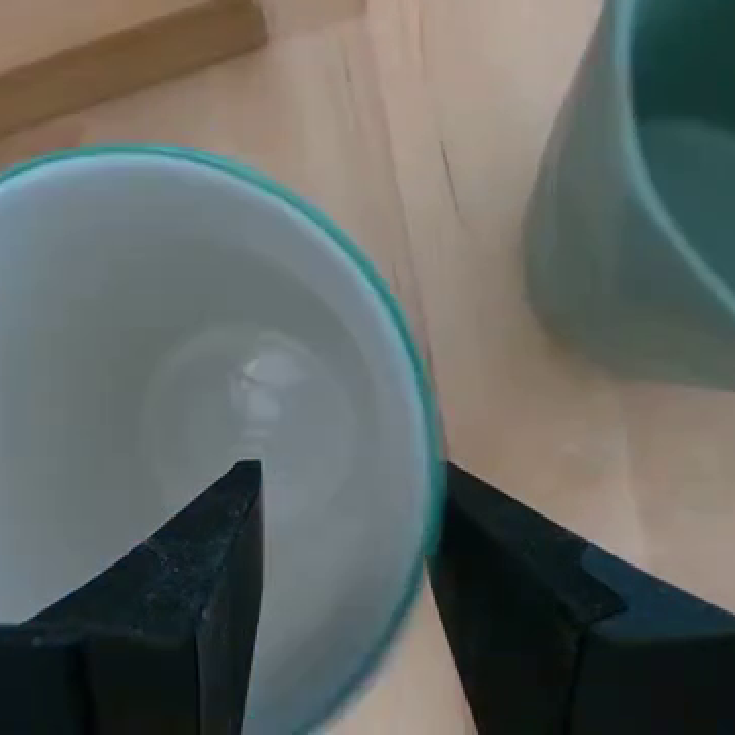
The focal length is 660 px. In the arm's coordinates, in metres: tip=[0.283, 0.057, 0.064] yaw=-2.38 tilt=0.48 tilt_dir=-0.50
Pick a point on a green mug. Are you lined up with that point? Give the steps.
Green mug: pixel (733, 225)
Where the gripper would land: (366, 464)
Gap right in the image ≈ 0.095 m
Gap up in the image ≈ 0.062 m
Image right, in the arm's axes = (cos(yaw), sin(yaw)) = (cos(-2.38), sin(-2.38)) = (-0.724, -0.690)
Image up, in the arm's axes = (-sin(yaw), cos(yaw)) = (0.690, -0.724)
Move = gap right · image right + gap up · image up = 0.095 · (-0.724, -0.690) + 0.062 · (0.690, -0.724) = (-0.026, -0.110) m
New position = tip + move = (0.283, 0.057) + (-0.026, -0.110) = (0.257, -0.053) m
Distance to move = √((-0.026)² + (-0.110)²) = 0.113 m
Lined up (within 0.02 m)? 0.113 ≥ 0.02, so no
